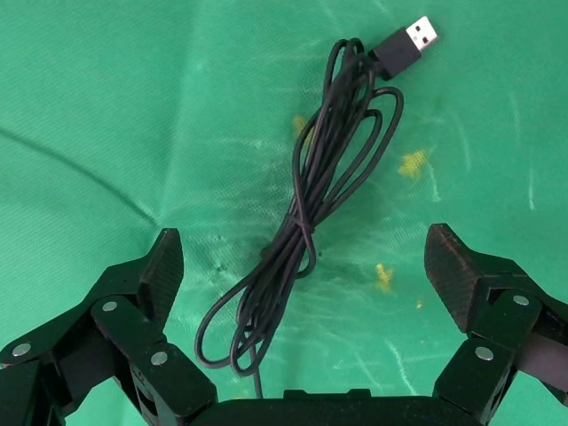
Camera distance of the USB plug at (409,45) in centimetres? Answer in a sentence. -> The USB plug at (409,45) lies at roughly 16.5 cm from the camera.
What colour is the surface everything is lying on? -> The surface is green.
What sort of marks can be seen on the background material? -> Yellow smudges and pale scuffs
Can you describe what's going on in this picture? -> A bundled black cable with a USB plug at its upper end lies on a green, scuffed surface. The two black fingers of a gripper reach in from the lower left and lower right, open on either side of the cable.
